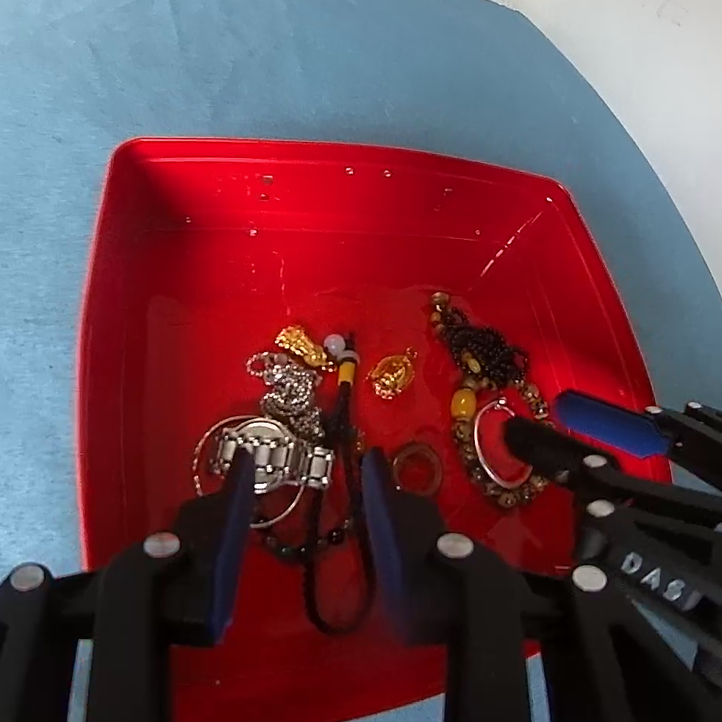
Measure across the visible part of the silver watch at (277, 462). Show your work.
True span ≈ 4.9 cm
Endpoints: (219, 434), (327, 487)
Span in the image = √((327 − 219)² + (487 − 434)²) = 120 px
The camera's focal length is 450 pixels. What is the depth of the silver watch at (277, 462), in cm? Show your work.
Depth = focal length × true span ÷ span in the image = 450 × 4.9 ÷ 120 = 18.4 cm
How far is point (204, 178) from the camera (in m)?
0.200
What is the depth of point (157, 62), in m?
0.295
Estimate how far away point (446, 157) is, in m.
0.206
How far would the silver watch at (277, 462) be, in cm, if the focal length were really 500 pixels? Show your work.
Depth = focal length × true span ÷ span in the image = 500 × 4.9 ÷ 120 = 20.4 cm
